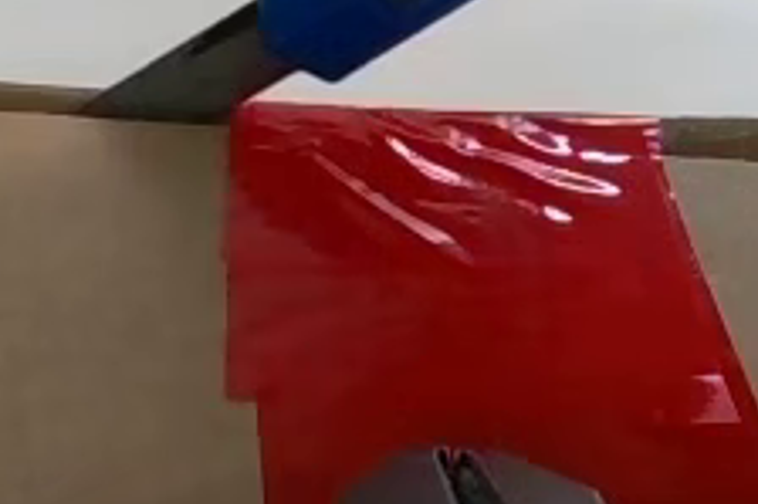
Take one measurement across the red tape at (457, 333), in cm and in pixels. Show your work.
Actual size ≈ 4.6 cm
Endpoints: (227, 332), (725, 335)
Apparent size = sqrt((725 - 227)^2 + (335 - 332)^2) = 498 px
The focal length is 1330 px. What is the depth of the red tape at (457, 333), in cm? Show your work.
Distance from the camera = focal length * actual size / apparent size = 1330 * 4.6 / 498 = 12.3 cm
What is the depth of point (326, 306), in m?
0.124
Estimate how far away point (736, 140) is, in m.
0.143
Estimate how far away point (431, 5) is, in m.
0.124
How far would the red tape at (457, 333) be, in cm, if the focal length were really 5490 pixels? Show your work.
Distance from the camera = focal length * actual size / apparent size = 5490 * 4.6 / 498 = 50.7 cm
